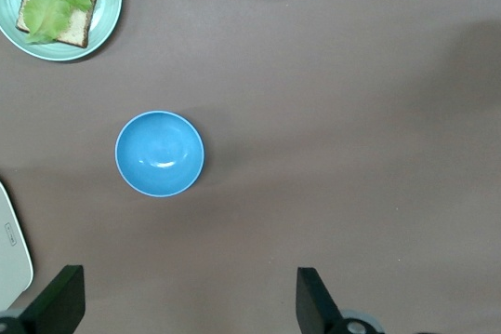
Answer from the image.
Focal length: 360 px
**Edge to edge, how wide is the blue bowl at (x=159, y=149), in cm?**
About 13.6 centimeters across.

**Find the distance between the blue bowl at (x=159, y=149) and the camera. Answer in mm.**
594 millimeters from the camera.

